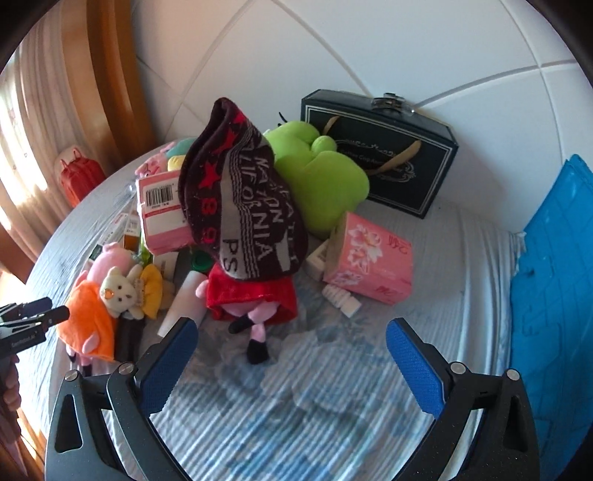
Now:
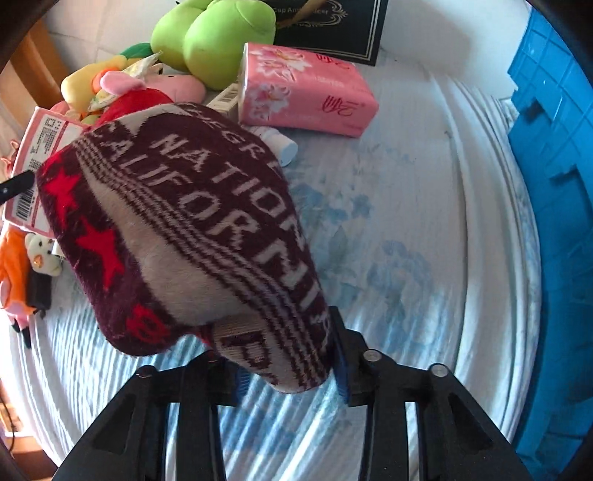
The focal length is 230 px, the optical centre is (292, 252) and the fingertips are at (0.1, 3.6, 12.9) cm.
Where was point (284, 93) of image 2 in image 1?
[358, 278]
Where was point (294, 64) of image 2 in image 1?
[371, 253]
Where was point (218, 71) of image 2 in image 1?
[320, 226]
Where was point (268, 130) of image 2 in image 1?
[344, 294]
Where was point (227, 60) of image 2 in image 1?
[327, 220]
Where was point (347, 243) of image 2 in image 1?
[380, 378]
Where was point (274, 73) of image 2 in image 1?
[357, 264]
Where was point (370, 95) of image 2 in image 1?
[408, 284]
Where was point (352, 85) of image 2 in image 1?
[400, 276]
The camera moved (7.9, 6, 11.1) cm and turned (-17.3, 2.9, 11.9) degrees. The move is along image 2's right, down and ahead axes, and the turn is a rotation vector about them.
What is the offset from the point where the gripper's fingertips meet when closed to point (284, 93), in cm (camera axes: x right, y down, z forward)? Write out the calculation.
Same point in image 1: (358, 278)
Lens distortion: too large to triangulate
Estimated depth ~ 14.4 cm
Right of the camera ~ -0.6 cm
Down from the camera ~ -12.2 cm
From the fingertips = (right, down, depth) - fingertips = (-0.6, -12.2, 14.4) - (0.1, 3.6, 12.9) = (-0.7, -15.8, 1.5) cm
Between the fingers? no
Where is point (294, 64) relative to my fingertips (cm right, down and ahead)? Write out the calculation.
Same point in image 1: (371, 253)
Lens distortion: too large to triangulate
Estimated depth ~ 14.3 cm
Right of the camera ~ 0.2 cm
Down from the camera ~ -15.7 cm
From the fingertips = (right, down, depth) - fingertips = (0.2, -15.7, 14.3) - (0.1, 3.6, 12.9) = (0.1, -19.3, 1.4) cm
Between the fingers? no
